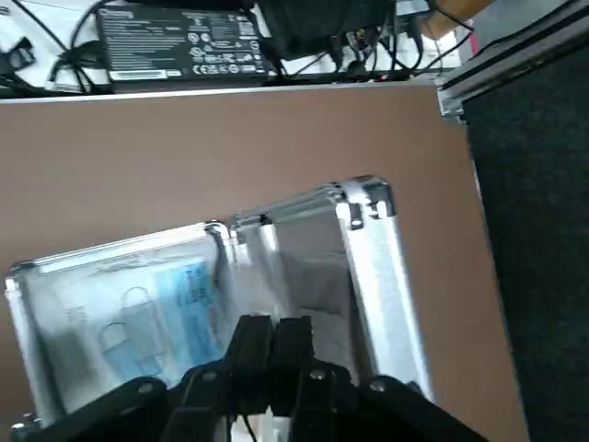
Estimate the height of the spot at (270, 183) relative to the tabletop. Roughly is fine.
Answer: ~0 cm.
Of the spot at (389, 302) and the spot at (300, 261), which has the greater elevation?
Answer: The spot at (389, 302).
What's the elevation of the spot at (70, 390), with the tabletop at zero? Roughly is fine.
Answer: ~9 cm.
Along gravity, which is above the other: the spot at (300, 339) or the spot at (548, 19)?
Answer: The spot at (300, 339).
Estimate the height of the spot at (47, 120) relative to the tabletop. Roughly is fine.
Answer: ~0 cm.
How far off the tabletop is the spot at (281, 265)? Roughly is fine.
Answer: ~13 cm.
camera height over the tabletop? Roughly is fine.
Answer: ~42 cm.
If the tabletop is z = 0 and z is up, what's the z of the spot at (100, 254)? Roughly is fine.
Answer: ~11 cm.
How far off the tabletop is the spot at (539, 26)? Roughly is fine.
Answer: ~16 cm.
